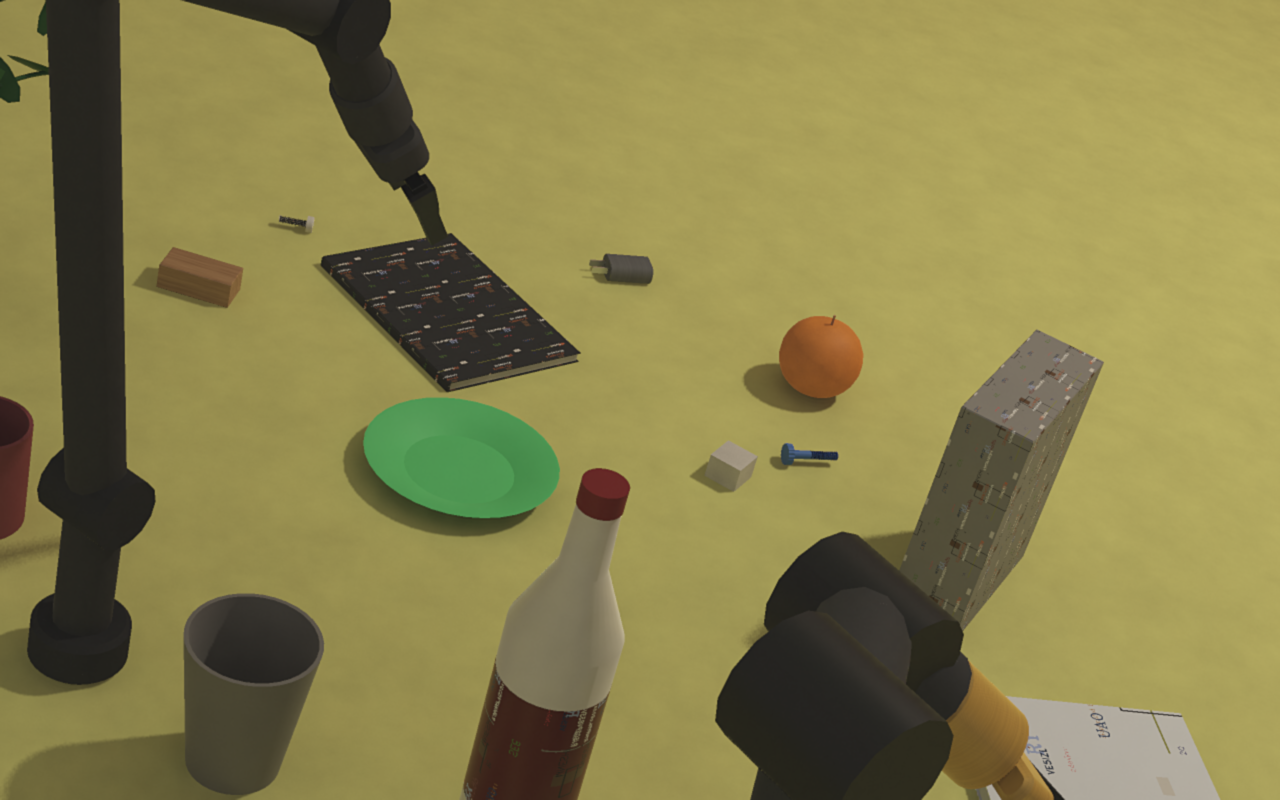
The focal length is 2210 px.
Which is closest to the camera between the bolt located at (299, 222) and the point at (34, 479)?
the point at (34, 479)
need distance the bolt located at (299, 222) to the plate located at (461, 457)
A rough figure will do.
around 0.4 meters
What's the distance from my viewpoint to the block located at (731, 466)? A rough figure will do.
around 1.9 meters
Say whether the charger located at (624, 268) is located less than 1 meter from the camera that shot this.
no
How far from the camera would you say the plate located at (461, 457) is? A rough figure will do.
around 1.8 meters
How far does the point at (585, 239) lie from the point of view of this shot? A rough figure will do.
around 2.2 meters
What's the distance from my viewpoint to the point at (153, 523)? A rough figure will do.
around 1.7 meters
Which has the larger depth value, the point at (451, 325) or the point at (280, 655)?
the point at (451, 325)
